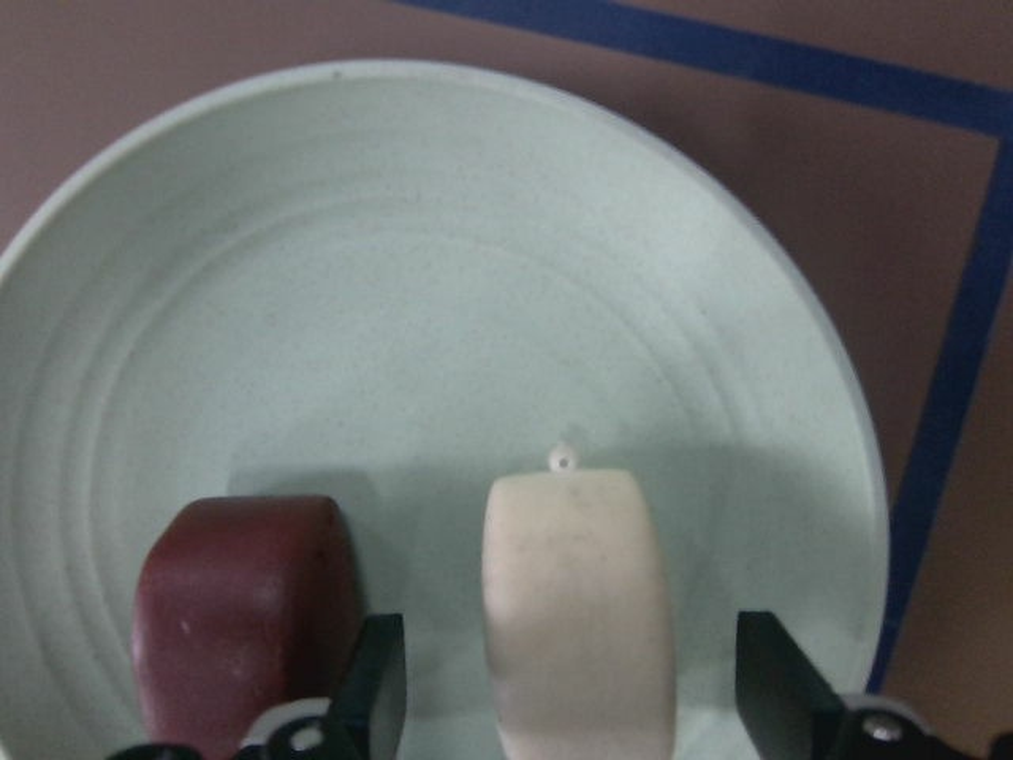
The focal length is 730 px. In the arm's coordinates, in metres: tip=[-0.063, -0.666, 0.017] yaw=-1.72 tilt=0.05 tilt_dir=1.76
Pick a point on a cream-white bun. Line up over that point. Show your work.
Cream-white bun: pixel (578, 618)
Where the gripper would land: (567, 645)
Offset right in the image: about 0.001 m
Offset up in the image: about 0.017 m
Image right, in the arm's axes = (cos(yaw), sin(yaw)) = (cos(-1.72), sin(-1.72)) = (-0.149, -0.989)
Image up, in the arm's axes = (-sin(yaw), cos(yaw)) = (0.989, -0.149)
Move = offset right * image right + offset up * image up = 0.001 * (-0.149, -0.989) + 0.017 * (0.989, -0.149) = (0.017, -0.004) m
Goal = tip + move = (-0.063, -0.666) + (0.017, -0.004) = (-0.046, -0.670) m
Length of the move = sqrt(0.017^2 + (-0.004)^2) = 0.017 m
Lined up to begin with (within 0.02 m)? 0.017 < 0.02, so yes
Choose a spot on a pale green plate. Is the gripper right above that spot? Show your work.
Pale green plate: pixel (394, 287)
Where the gripper would land: (567, 645)
Offset right in the image: about -0.038 m
Offset up in the image: about 0.078 m
Image right, in the arm's axes = (cos(yaw), sin(yaw)) = (cos(-1.72), sin(-1.72)) = (-0.149, -0.989)
Image up, in the arm's axes = (-sin(yaw), cos(yaw)) = (0.989, -0.149)
Move = offset right * image right + offset up * image up = -0.038 * (-0.149, -0.989) + 0.078 * (0.989, -0.149) = (0.083, 0.026) m
Goal = tip + move = (-0.063, -0.666) + (0.083, 0.026) = (0.020, -0.640) m
Length of the move = sqrt(0.083^2 + 0.026^2) = 0.087 m
Lined up (within 0.02 m)? 0.087 >= 0.02, so no
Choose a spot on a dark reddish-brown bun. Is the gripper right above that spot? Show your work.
Dark reddish-brown bun: pixel (247, 610)
Where the gripper would land: (567, 645)
Offset right in the image: about -0.061 m
Offset up in the image: about 0.017 m
Image right, in the arm's axes = (cos(yaw), sin(yaw)) = (cos(-1.72), sin(-1.72)) = (-0.149, -0.989)
Image up, in the arm's axes = (-sin(yaw), cos(yaw)) = (0.989, -0.149)
Move = offset right * image right + offset up * image up = -0.061 * (-0.149, -0.989) + 0.017 * (0.989, -0.149) = (0.026, 0.058) m
Goal = tip + move = (-0.063, -0.666) + (0.026, 0.058) = (-0.037, -0.608) m
Length of the move = sqrt(0.026^2 + 0.058^2) = 0.064 m
Lined up (within 0.02 m)? 0.064 >= 0.02, so no
